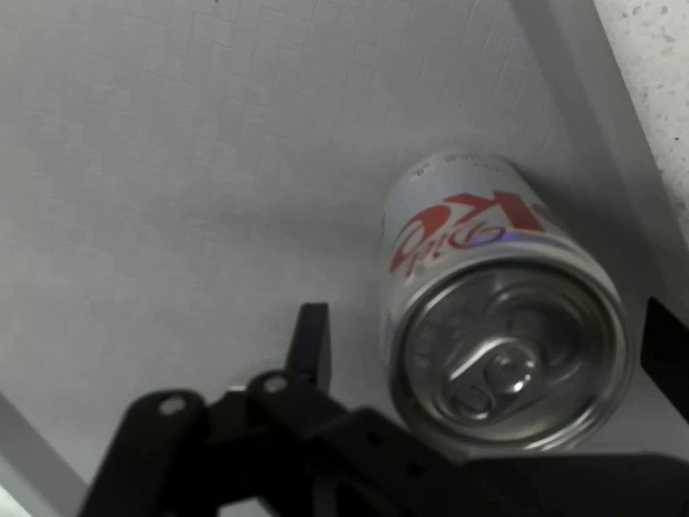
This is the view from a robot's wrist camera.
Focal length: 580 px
**Question:** Tell me the distance between the camera and point [120, 292]. Use cm. Roughly is fine. Digits only.
**Answer:** 25

**Question:** Point [661, 7] or point [23, 139], which one's closer?
**Answer:** point [661, 7]

**Question:** Looking at this photo, is point [188, 418] or point [220, 67] farther from where the picture was taken?
**Answer:** point [220, 67]

**Question:** What's the z-distance of point [417, 122] from the camera? Use cm. Roughly is fine. Digits only.
**Answer:** 21

**Question:** distance between point [23, 139] and point [120, 292]? Use cm. Roughly is fine. Digits only.
**Answer:** 7

**Question:** Can you tell how far point [83, 199] is from the camera? Use cm. Roughly is fine. Digits only.
**Answer:** 23

